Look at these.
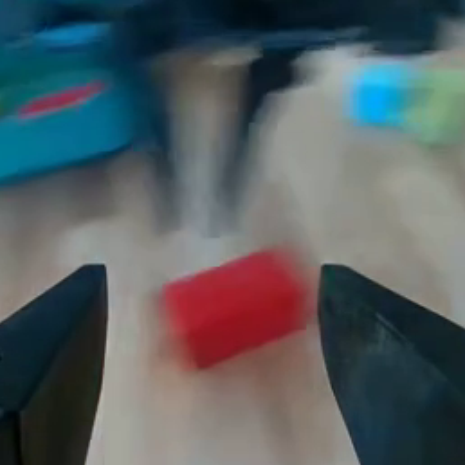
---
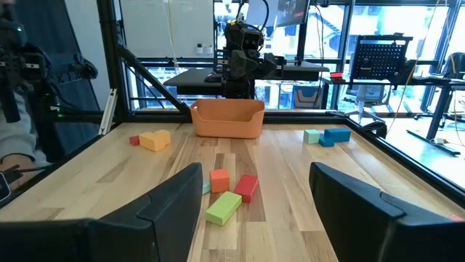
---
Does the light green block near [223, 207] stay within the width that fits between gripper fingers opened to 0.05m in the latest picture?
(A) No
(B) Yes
B
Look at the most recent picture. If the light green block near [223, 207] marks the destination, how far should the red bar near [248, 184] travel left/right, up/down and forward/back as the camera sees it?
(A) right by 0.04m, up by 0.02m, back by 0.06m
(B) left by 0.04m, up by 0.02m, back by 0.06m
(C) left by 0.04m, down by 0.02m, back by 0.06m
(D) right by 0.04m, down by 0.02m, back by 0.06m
C
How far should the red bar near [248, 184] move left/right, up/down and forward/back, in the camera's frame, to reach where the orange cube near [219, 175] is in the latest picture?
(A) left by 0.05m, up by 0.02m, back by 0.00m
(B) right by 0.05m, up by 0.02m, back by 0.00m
A
